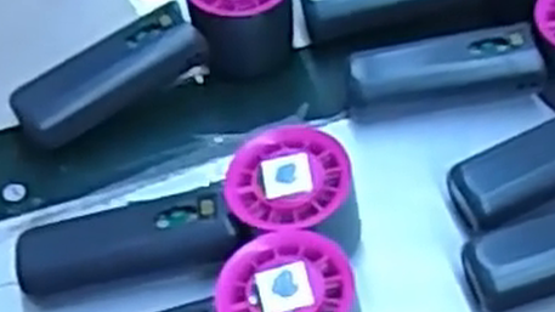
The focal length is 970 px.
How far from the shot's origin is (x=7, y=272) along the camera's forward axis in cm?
47.4

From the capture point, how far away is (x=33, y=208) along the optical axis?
1.628 feet

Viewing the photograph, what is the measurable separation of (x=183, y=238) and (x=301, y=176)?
0.197 ft

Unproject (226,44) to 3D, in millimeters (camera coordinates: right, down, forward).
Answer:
(-27, -59, 518)

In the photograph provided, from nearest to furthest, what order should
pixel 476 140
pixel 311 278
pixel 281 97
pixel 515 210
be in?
pixel 311 278 < pixel 515 210 < pixel 476 140 < pixel 281 97

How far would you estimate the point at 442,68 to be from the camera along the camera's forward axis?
49.5 cm

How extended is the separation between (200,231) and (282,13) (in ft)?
0.461

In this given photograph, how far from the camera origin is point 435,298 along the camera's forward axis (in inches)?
17.60

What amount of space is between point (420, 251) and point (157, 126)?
16.1 cm

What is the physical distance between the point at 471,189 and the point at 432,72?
0.243 ft

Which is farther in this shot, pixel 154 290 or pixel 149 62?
pixel 149 62

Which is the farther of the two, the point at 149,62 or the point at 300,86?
the point at 300,86

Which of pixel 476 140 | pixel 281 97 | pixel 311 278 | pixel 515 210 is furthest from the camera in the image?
pixel 281 97

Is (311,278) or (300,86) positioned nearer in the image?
(311,278)

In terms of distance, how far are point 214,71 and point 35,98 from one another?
0.095 metres

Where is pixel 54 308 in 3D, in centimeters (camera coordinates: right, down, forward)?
(-10.3, 7.1, 45.1)

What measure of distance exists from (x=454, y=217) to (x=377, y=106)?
77 mm

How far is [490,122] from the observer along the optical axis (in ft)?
1.662

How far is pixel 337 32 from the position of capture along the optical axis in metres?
0.549

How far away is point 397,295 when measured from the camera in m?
0.452

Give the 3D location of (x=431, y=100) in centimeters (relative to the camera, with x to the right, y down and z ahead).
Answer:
(8.1, -3.0, 50.8)

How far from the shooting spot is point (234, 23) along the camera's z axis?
50.8 centimetres

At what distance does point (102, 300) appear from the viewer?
453 mm
